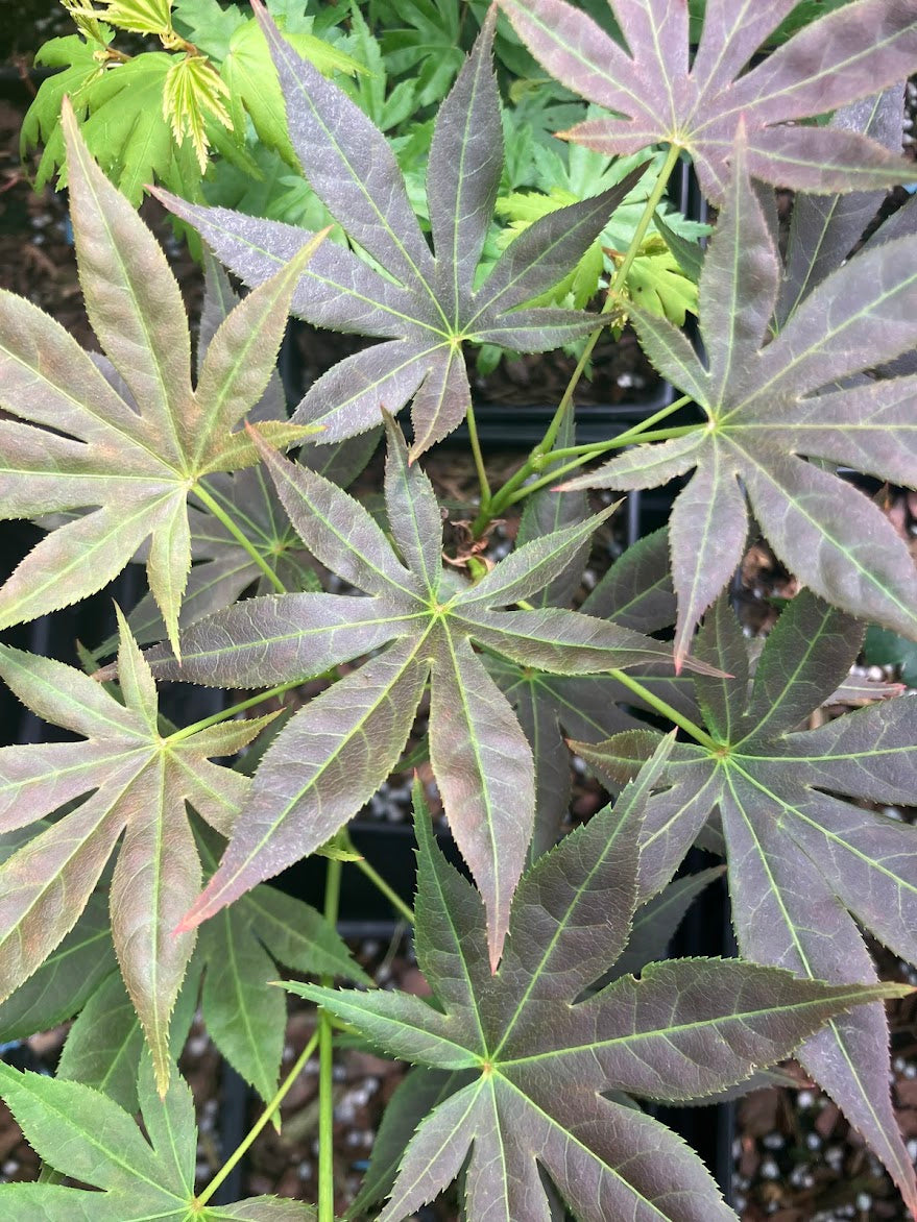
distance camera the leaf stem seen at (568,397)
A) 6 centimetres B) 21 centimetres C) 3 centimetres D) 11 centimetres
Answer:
B)
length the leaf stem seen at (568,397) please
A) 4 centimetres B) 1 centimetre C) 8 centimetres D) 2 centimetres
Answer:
C)
